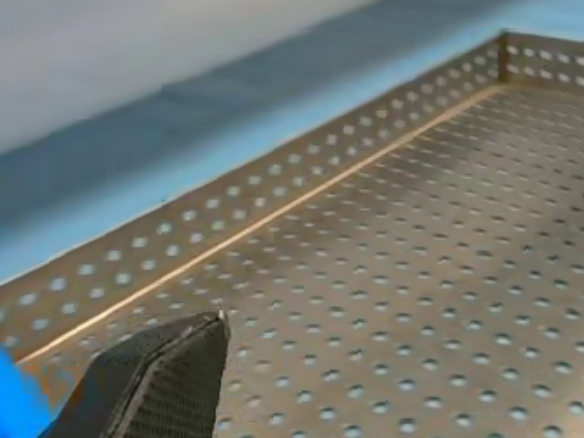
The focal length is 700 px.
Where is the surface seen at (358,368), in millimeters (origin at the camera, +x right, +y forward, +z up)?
(30, 300, -66)

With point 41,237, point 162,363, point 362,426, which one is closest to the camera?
point 162,363

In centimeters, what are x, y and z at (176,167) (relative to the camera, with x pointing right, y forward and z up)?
(-8.1, 51.4, 3.7)

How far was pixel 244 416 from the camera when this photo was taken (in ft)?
0.963

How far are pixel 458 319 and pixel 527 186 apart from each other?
4.62 inches

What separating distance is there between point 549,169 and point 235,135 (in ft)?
0.793

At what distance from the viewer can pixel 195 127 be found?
55.9cm

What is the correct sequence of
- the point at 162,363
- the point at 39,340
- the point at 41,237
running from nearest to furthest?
the point at 162,363 < the point at 39,340 < the point at 41,237

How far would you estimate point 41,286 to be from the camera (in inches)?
15.02

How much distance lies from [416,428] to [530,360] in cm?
5.8

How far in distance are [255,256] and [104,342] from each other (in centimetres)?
9.0

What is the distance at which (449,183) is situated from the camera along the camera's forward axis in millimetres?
409

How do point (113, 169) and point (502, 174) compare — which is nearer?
point (502, 174)

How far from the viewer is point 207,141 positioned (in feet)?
1.758

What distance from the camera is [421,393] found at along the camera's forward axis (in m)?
0.279

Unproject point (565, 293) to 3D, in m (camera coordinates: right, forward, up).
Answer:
(0.127, 0.306, -0.035)

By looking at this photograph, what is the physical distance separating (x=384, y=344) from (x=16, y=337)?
0.623 ft

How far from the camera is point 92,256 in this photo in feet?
1.292

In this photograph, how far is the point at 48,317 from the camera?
0.376 m

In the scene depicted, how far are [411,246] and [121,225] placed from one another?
16.1cm

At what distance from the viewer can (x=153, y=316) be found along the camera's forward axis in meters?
0.360

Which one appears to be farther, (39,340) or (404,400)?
(39,340)

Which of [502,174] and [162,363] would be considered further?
[502,174]
